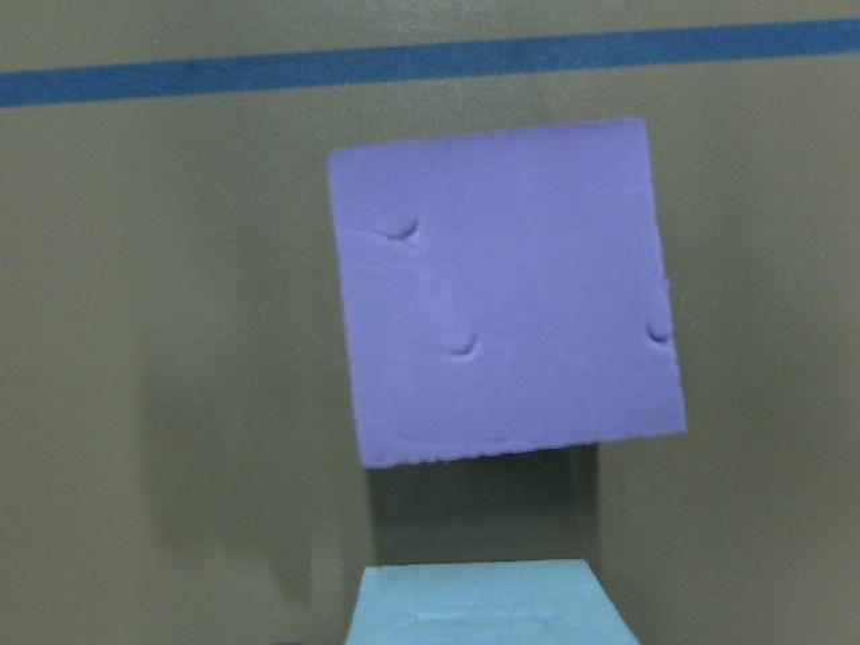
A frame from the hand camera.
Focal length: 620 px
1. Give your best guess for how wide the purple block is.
6.0 centimetres
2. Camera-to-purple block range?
11.6 centimetres
